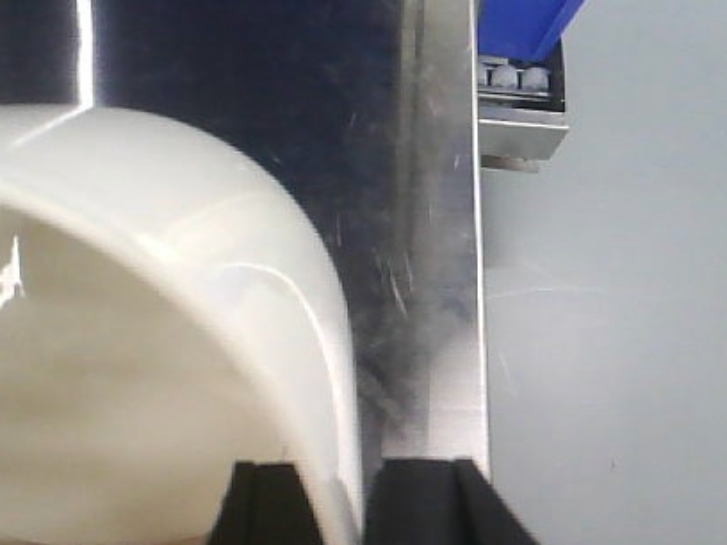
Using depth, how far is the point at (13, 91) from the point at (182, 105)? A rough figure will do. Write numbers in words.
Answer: Six centimetres.
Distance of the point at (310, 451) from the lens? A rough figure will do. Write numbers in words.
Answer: Nine centimetres.
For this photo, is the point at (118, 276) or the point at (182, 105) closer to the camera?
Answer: The point at (118, 276).
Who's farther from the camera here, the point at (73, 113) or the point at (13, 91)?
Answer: The point at (13, 91).
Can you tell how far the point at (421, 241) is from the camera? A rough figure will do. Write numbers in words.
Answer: Thirty-three centimetres.
